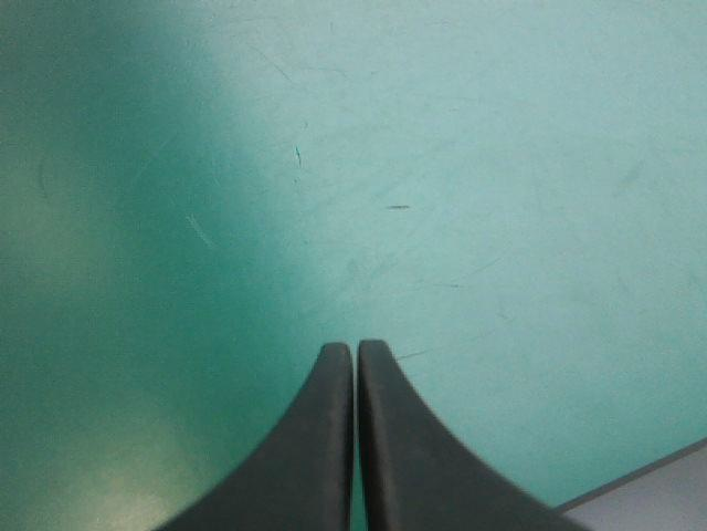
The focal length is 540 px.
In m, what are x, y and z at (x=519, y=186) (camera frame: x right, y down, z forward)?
(0.073, -0.022, 0.233)

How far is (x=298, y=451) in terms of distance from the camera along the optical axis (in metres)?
0.076

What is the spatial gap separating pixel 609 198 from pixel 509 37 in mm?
89

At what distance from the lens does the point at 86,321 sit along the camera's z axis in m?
0.224

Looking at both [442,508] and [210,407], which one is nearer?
[442,508]

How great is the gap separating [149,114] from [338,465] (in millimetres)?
220

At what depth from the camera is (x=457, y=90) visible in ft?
0.819

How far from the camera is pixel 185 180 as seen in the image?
0.793ft

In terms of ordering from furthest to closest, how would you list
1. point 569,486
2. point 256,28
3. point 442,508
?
1. point 256,28
2. point 569,486
3. point 442,508

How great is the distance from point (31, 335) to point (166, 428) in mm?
69

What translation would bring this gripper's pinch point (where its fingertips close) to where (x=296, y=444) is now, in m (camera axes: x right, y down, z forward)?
(-0.009, -0.002, -0.042)

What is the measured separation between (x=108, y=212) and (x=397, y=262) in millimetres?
126

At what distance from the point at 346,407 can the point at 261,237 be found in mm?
150

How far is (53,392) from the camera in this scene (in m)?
0.216

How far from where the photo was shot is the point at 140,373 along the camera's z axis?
21.7 cm

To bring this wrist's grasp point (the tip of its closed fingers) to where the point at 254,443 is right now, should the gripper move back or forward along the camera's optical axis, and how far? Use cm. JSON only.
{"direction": "forward", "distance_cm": 8.7}

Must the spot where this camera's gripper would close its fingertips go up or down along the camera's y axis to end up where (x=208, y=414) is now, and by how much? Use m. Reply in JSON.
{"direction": "down", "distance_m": 0.036}

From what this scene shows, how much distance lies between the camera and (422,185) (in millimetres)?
236

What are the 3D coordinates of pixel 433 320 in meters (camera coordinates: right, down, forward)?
(0.034, 0.033, 0.217)

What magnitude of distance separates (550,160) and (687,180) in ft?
0.183

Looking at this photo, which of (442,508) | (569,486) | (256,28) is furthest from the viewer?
(256,28)

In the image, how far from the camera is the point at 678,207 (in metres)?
0.227

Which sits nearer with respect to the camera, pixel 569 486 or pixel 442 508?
pixel 442 508

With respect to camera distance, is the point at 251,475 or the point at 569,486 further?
the point at 569,486

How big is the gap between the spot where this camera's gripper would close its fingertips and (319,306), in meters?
0.102

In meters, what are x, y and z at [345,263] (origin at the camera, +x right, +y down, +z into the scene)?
(-0.002, 0.011, 0.226)

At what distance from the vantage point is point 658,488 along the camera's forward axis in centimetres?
19.5
